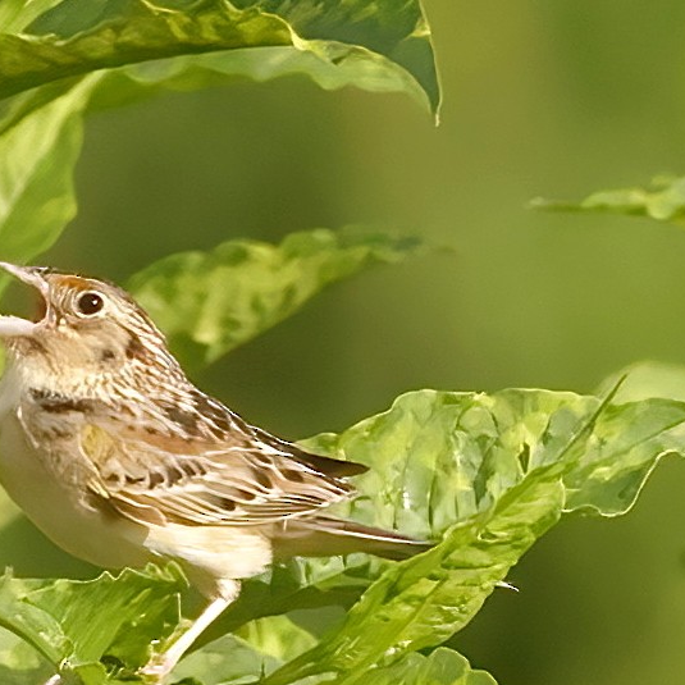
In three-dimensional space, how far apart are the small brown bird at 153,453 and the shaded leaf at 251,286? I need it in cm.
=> 8.1 centimeters.
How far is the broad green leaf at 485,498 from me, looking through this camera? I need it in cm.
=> 65.0 centimeters.
